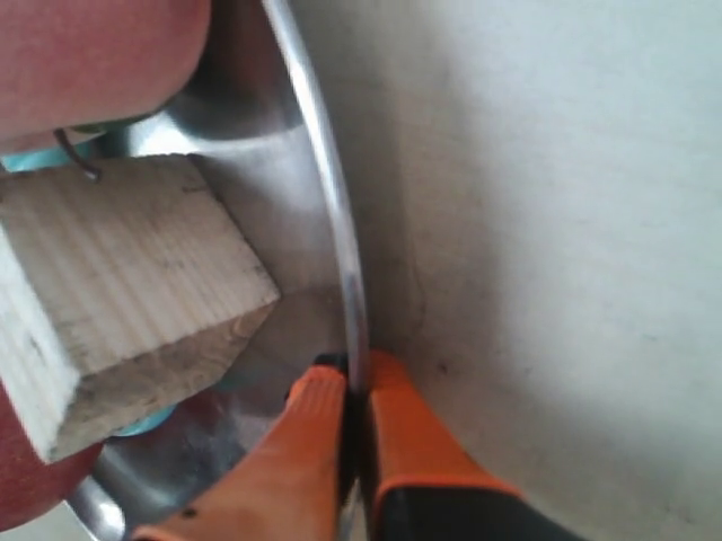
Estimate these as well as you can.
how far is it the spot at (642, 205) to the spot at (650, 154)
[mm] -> 8 millimeters
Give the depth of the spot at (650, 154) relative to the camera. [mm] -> 90 millimeters
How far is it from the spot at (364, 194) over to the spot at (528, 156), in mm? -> 37 millimeters
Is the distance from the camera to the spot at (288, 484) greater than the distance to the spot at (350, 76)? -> nope
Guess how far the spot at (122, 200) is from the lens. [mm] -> 122 millimeters
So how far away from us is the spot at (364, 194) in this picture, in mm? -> 124 millimeters
